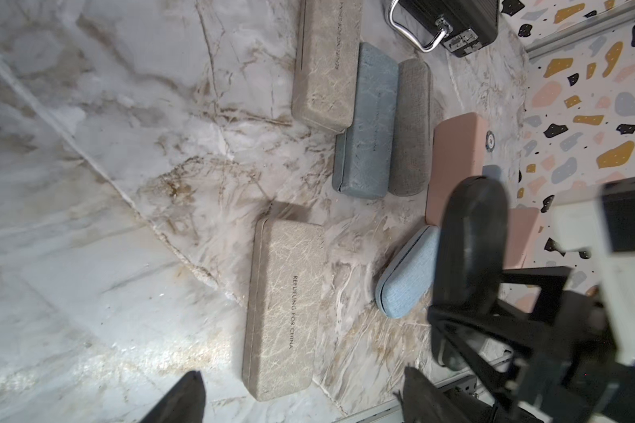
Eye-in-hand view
Q1. I'm trying to figure out if the light blue case near (406, 280) or the grey-brown case near (290, 256) is closer to the camera. Which? Answer in JSON.
A1. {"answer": "grey-brown case"}

Q2. open gripper how much for the grey-brown case near (290, 256) in inches? Answer in JSON.
A2. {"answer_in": 2.7}

